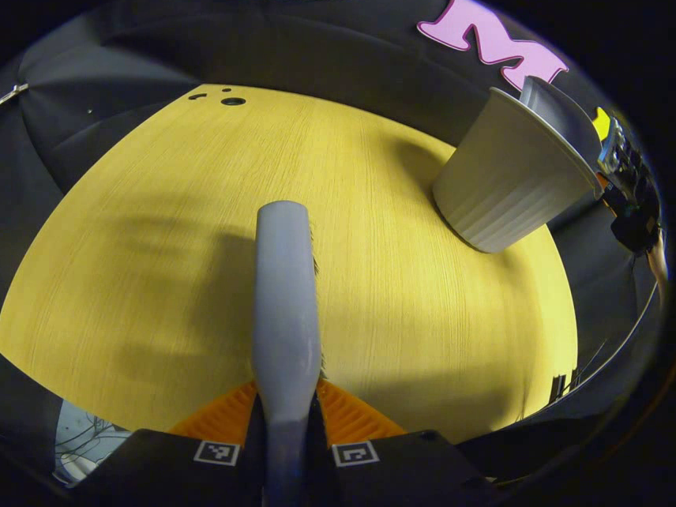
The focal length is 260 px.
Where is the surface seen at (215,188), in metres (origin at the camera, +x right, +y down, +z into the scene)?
(-0.148, -0.094, 0.276)

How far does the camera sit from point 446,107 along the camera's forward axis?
48.7cm

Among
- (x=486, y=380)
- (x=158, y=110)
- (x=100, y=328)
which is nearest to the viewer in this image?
(x=100, y=328)

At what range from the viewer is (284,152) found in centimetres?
35.3

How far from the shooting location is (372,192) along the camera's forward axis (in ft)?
1.185

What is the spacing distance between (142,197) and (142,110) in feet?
1.511

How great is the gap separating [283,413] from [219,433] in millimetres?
34

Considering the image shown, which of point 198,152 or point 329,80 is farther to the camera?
point 329,80

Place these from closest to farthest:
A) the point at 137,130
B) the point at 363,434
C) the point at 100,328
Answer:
the point at 363,434 → the point at 100,328 → the point at 137,130

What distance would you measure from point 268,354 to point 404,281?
0.215 m

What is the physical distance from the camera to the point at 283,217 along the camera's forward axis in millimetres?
157

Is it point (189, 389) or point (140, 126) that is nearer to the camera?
point (189, 389)

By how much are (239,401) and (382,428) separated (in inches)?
2.79

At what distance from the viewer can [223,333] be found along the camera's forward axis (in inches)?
7.62

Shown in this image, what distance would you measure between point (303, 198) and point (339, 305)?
0.515 feet

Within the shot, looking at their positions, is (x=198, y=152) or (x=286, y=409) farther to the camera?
(x=198, y=152)

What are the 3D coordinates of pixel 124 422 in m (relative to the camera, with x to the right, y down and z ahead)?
(-0.175, 0.170, 0.110)

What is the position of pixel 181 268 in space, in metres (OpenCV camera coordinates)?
(-0.151, 0.015, 0.210)

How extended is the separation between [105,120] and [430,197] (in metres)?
0.769

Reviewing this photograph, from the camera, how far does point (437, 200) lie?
40.3 cm

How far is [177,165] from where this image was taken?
0.914ft

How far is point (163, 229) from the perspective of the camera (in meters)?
0.224

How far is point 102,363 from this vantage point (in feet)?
0.426
